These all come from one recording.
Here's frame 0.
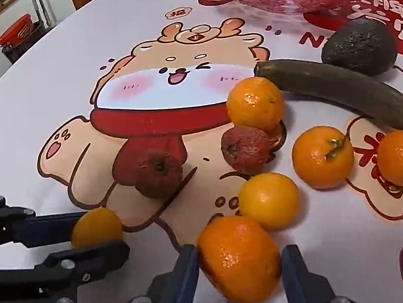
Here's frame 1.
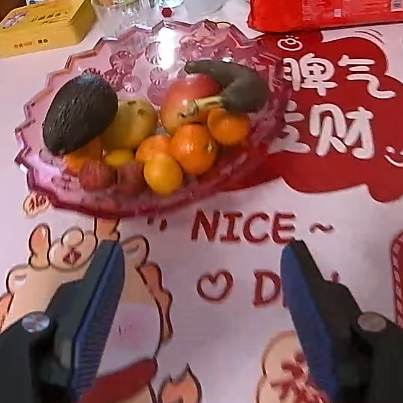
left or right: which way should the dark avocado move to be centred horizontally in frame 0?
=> left
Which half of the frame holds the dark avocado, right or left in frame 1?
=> left
